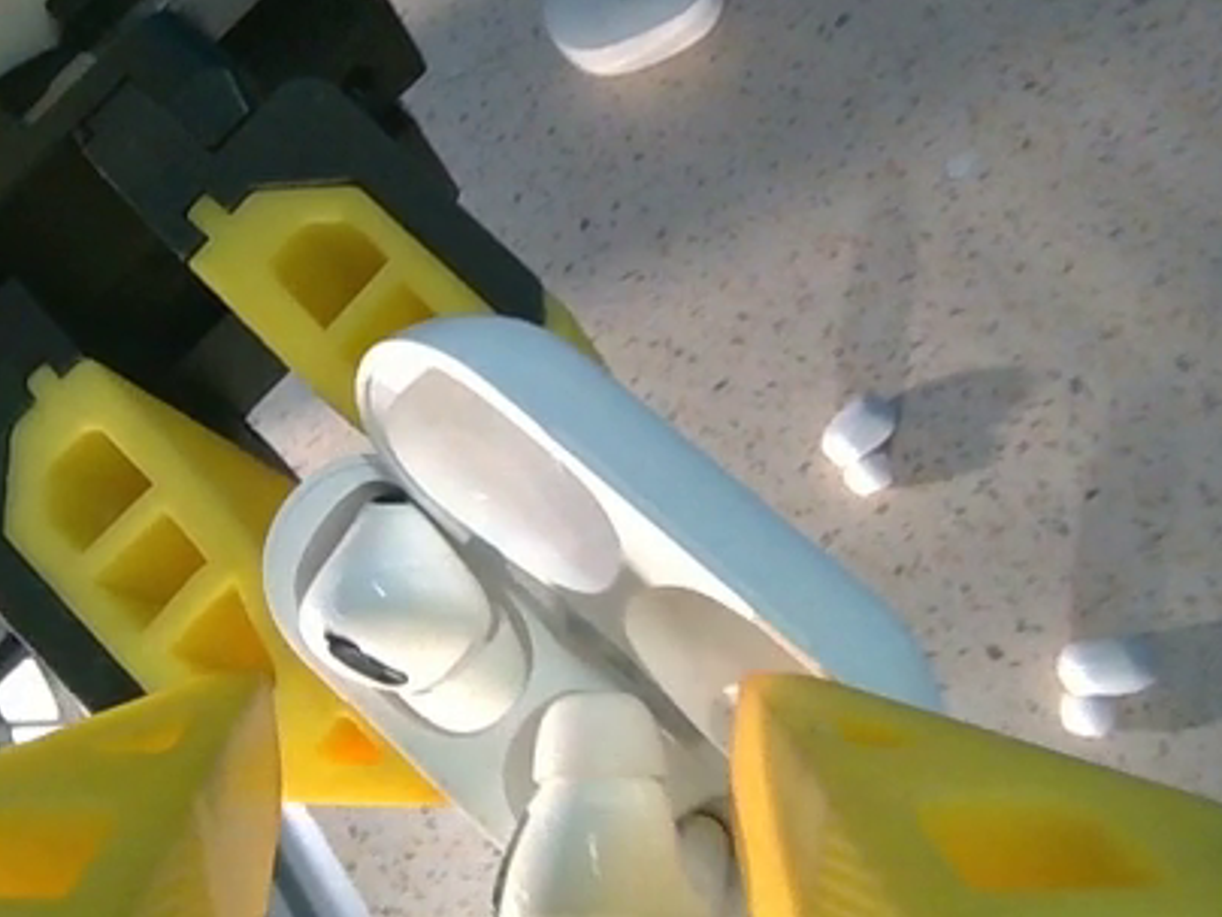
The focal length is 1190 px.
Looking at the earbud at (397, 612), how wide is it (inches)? 0.5 inches.
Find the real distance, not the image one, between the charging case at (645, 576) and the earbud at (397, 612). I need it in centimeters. 2.4 centimeters.
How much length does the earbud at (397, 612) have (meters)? 0.021 meters.
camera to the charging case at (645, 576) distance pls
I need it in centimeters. 9.4 centimeters.
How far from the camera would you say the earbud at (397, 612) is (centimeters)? 10.5 centimeters.
